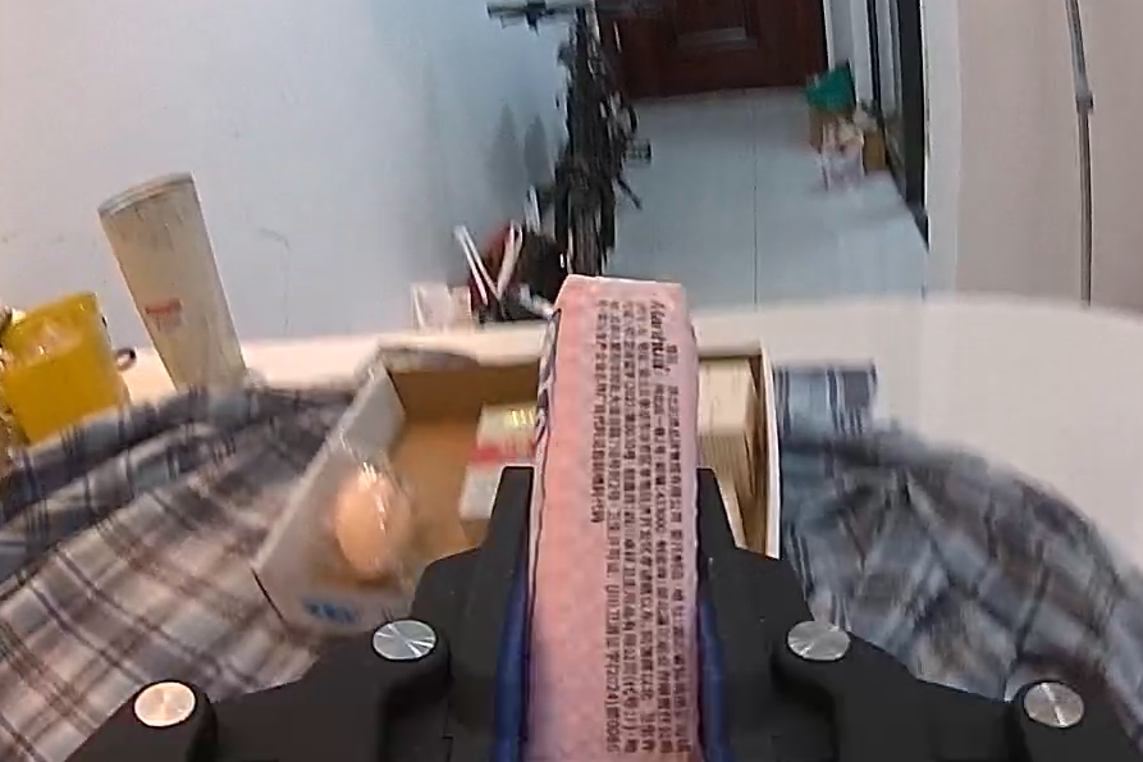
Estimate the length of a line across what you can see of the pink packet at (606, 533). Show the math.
Physical span ≈ 2.0 cm
Opposite edges: (530, 532), (695, 535)
Apparent span = √((695 - 530)² + (535 - 532)²) = 165 px
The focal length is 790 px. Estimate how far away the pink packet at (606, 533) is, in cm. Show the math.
Distance = focal length × physical span / apparent span = 790 × 2.0 / 165 = 9.6 cm
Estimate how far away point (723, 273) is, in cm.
233.4
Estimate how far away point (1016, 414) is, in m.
0.417
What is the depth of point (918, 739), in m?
0.058
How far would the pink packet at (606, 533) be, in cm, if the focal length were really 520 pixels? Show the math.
Distance = focal length × physical span / apparent span = 520 × 2.0 / 165 = 6.3 cm
